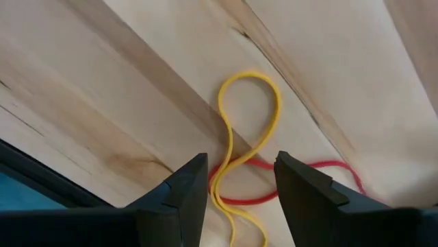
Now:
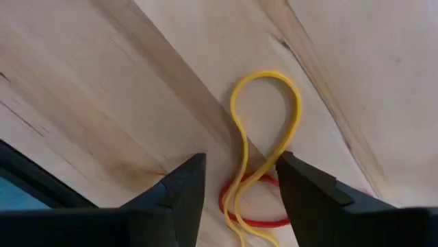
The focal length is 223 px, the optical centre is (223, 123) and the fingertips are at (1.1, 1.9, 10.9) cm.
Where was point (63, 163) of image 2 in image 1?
[63, 158]
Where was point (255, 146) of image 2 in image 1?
[240, 135]
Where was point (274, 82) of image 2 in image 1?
[254, 81]
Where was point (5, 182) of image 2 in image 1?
[8, 178]
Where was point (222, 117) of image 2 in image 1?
[208, 112]
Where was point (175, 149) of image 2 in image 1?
[165, 140]
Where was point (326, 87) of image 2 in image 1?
[293, 76]
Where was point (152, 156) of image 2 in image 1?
[144, 146]
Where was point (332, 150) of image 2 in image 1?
[304, 129]
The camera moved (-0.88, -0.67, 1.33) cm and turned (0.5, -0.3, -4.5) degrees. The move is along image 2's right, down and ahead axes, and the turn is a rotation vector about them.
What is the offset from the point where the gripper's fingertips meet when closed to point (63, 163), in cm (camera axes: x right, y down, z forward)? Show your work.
In image 1: (63, 158)
Lens distortion: small
With the camera's turn undone = (63, 158) rotated by (-0.5, 0.3, 4.5) degrees = (62, 147)
Disparity in y = 147 - 163 = -16 px
Pixels from centre = 147 - 123 = 24 px
Depth = (focal length · move down - pixels from centre · move ahead) / disparity = (223 · (-0.67) - 24 · 1.33) / (-16) = (-149.41 - 31.92) / (-16) = -181.33 / (-16) = 11.3 cm
Right of the camera = (x - centre x) · depth / focal length = (63 - 223) · 11.3 / 223 = -8.1 cm
Down from the camera = (y - centre y) · depth / focal length = (163 - 123) · 11.3 / 223 = 2.0 cm
From the fingertips = (right, down, depth) - fingertips = (-8.1, 2.0, 11.3) - (1.1, 1.9, 10.9) = (-9.2, 0.1, 0.4) cm
Is that point where the fingertips would close? no
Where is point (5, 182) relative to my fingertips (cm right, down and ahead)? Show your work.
In image 1: (8, 178)
Lens distortion: small
With the camera's turn undone = (8, 178) rotated by (-0.5, 0.3, 4.5) degrees = (6, 163)
Disparity in y = 163 - 182 = -19 px
Pixels from centre = 163 - 123 = 40 px
Depth = (focal length · move down - pixels from centre · move ahead) / disparity = (223 · (-0.67) - 40 · 1.33) / (-19) = (-149.41 - 53.2) / (-19) = -202.61 / (-19) = 10.7 cm
Right of the camera ≈ -10.6 cm
Down from the camera ≈ 2.9 cm
From the fingertips = (right, down, depth) - fingertips = (-10.6, 2.9, 10.7) - (1.1, 1.9, 10.9) = (-11.7, 1.0, -0.2) cm
Is that point where the fingertips would close? no
